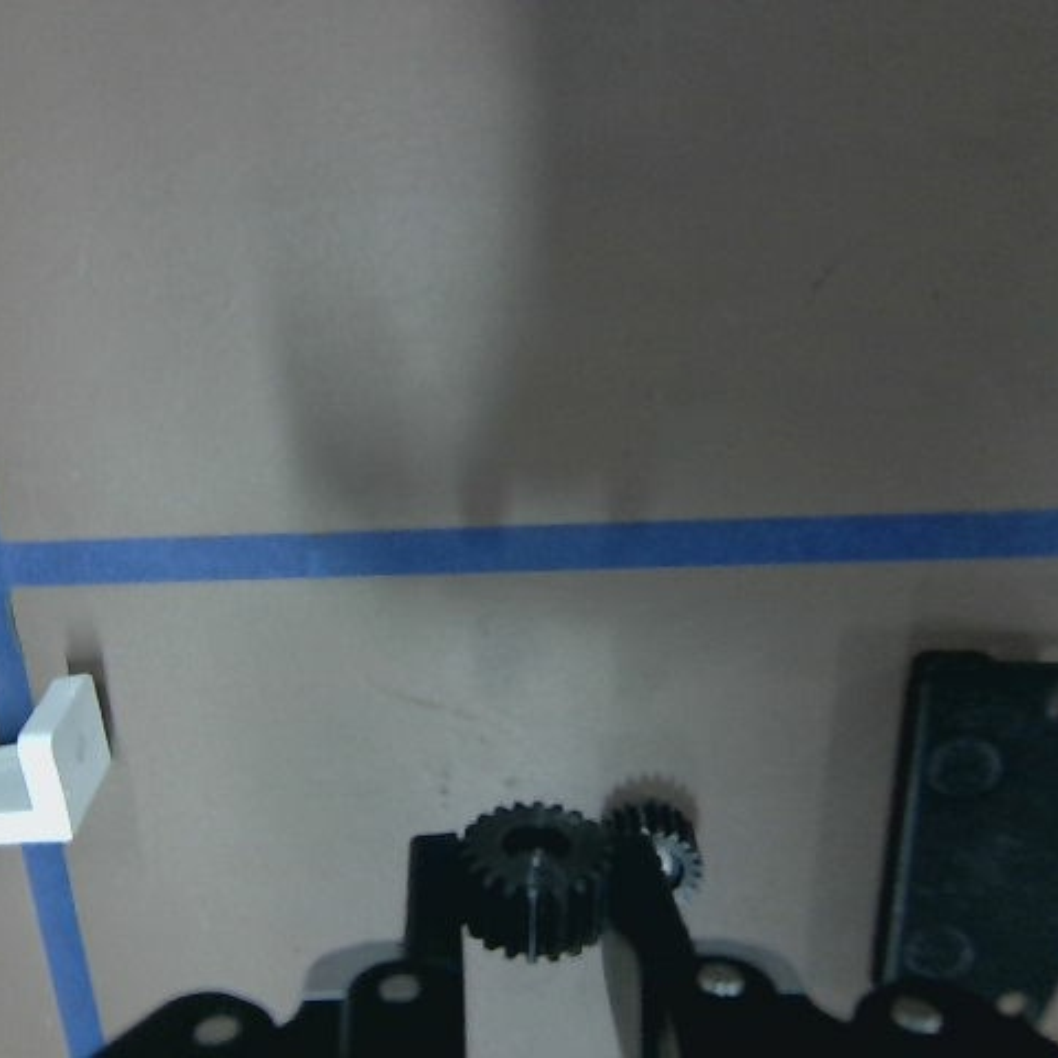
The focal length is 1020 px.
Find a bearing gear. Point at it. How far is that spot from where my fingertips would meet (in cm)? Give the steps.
Where the fingertips would meet: pixel (530, 899), depth ≈ 16.0 cm
Bearing gear: pixel (536, 858), depth ≈ 14.6 cm
Ahead = object depth − fingertip depth = 14.6 − 16.0 = -1.4 cm
Right of the fingertips ≈ 0.0 cm
Down from the fingertips ≈ -1.1 cm
Straight-line distance = √(ahead² + right² + down²) = √((-1.4)² + 0.0² + (-1.1)²) = 1.8 cm
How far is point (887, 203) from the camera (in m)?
0.18
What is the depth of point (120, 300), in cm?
19.6
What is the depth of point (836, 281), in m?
0.19
